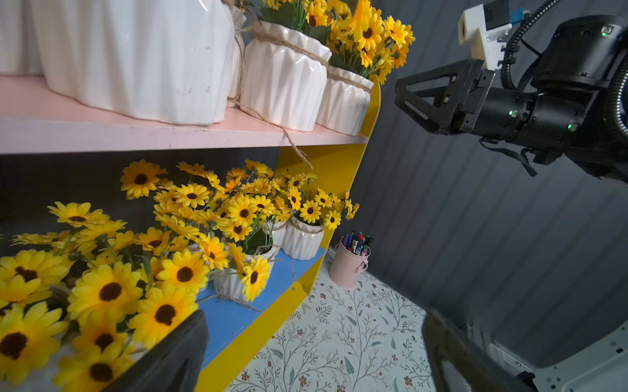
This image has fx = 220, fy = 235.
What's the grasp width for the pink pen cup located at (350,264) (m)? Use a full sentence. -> The true width of the pink pen cup located at (350,264) is 0.088 m.
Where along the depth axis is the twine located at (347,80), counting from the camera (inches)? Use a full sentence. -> The camera sees the twine located at (347,80) at a depth of 11.9 in.
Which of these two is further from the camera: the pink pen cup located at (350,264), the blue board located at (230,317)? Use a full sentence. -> Out of the pink pen cup located at (350,264) and the blue board located at (230,317), the one further from the camera is the pink pen cup.
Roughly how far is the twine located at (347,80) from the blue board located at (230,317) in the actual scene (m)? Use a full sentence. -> Between the twine located at (347,80) and the blue board located at (230,317), the distance is 0.356 m.
